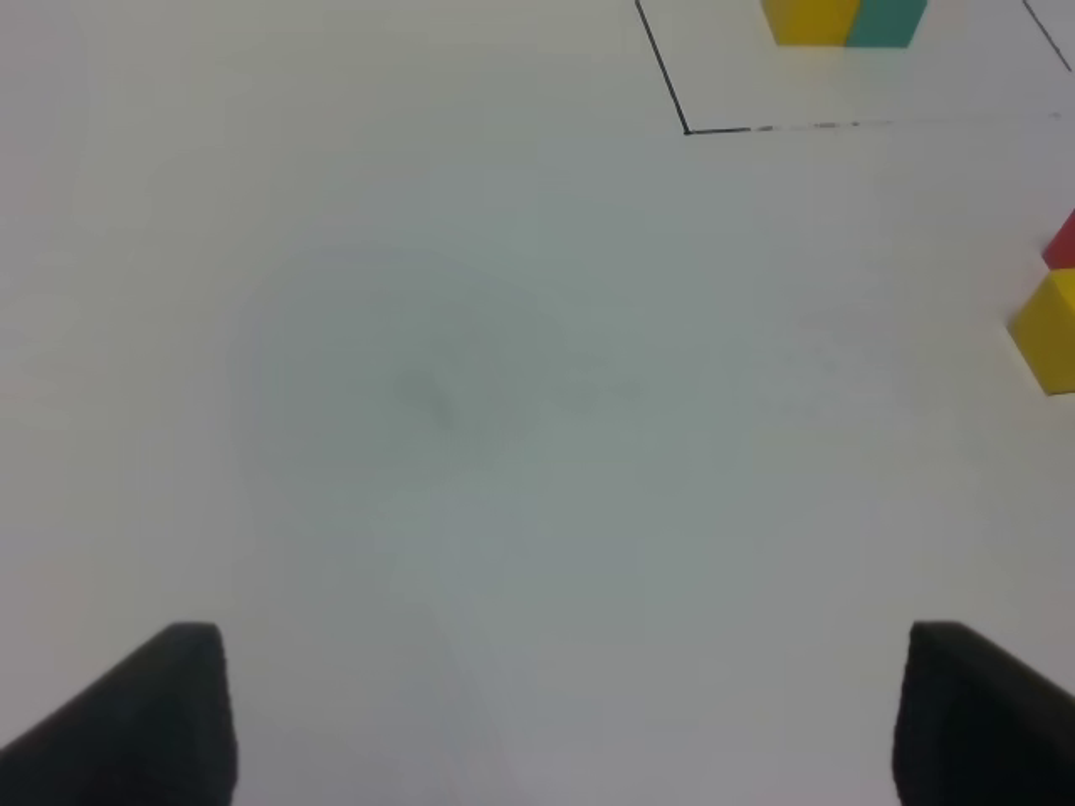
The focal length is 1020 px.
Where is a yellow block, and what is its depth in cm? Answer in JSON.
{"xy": [1043, 328], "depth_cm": 43.6}
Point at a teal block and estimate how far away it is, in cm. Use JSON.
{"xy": [894, 32], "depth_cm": 55.5}
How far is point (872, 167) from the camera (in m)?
0.509
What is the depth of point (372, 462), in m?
0.389
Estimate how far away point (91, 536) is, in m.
0.360
